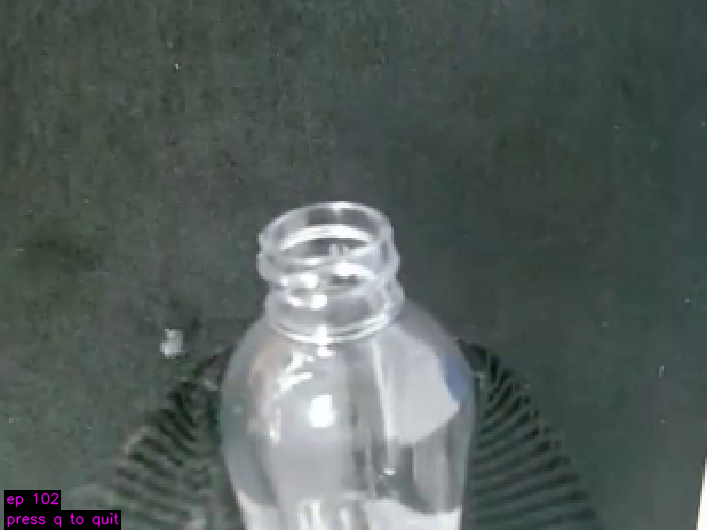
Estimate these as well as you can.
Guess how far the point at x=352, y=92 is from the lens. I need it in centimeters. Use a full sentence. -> The camera sees the point at x=352, y=92 at a depth of 20.8 cm.
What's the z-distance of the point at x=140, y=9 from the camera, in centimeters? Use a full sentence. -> Seen from the camera, the point at x=140, y=9 lies at a depth of 19.5 cm.
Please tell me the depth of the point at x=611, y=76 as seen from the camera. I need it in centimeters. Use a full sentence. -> The camera depth at the point at x=611, y=76 is 21.7 cm.
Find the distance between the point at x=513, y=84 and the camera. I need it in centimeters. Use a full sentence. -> The point at x=513, y=84 sits 21.4 cm from the camera.
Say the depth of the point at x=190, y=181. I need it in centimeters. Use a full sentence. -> From where the picture was taken, the point at x=190, y=181 is about 20.6 cm away.
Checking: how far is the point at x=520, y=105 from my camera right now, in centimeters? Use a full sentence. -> From the viewpoint of this photo, the point at x=520, y=105 is 21.5 cm away.
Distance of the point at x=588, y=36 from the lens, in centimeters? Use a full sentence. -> From the viewpoint of this photo, the point at x=588, y=36 is 21.4 cm away.
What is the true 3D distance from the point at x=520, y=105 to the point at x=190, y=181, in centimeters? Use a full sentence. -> From the point at x=520, y=105 to the point at x=190, y=181 it is 11.0 cm.
